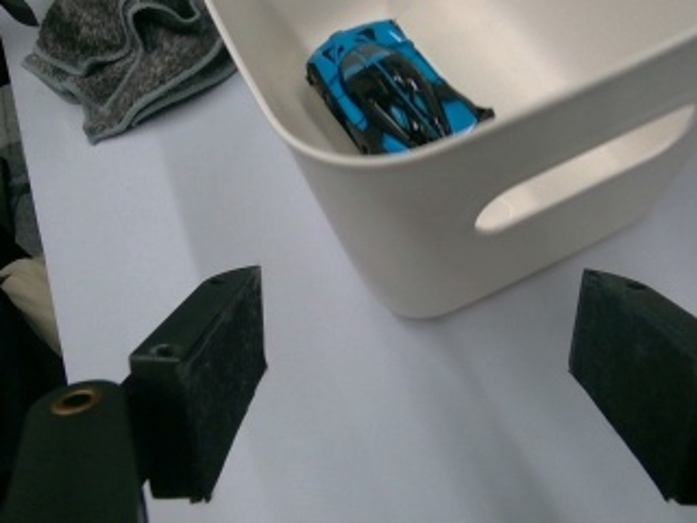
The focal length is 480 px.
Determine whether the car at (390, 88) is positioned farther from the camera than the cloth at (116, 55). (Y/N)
N
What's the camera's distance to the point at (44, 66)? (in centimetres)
36.2
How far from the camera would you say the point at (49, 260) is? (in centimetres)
32.4
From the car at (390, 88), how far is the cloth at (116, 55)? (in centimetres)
21.9
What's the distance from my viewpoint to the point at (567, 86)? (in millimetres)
290
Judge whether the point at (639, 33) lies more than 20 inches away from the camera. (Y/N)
N
